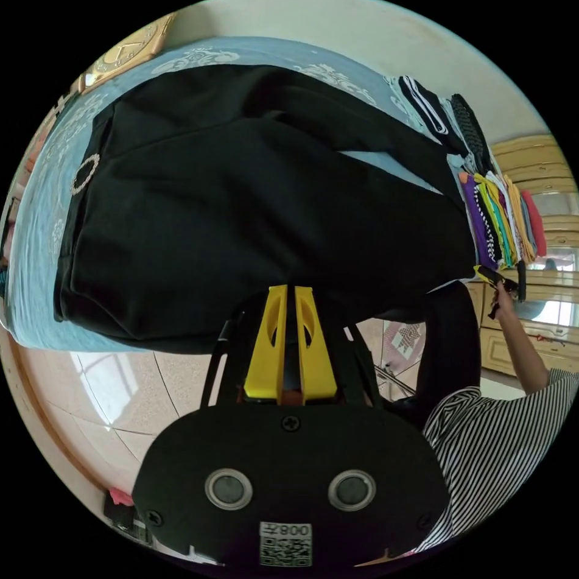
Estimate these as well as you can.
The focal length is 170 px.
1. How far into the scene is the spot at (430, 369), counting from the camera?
The spot at (430, 369) appears at a camera distance of 42.2 cm.
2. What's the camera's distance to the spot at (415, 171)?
In this image, the depth of the spot at (415, 171) is roughly 35.6 cm.
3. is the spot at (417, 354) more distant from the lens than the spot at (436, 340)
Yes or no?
yes
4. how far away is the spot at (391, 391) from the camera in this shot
In this image, the depth of the spot at (391, 391) is roughly 125.5 cm.
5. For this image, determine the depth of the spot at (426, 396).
The spot at (426, 396) lies at roughly 36.0 cm from the camera.
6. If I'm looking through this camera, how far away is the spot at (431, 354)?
The spot at (431, 354) appears at a camera distance of 45.2 cm.
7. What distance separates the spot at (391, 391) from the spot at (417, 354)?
The Euclidean distance from the spot at (391, 391) to the spot at (417, 354) measures 46.9 cm.
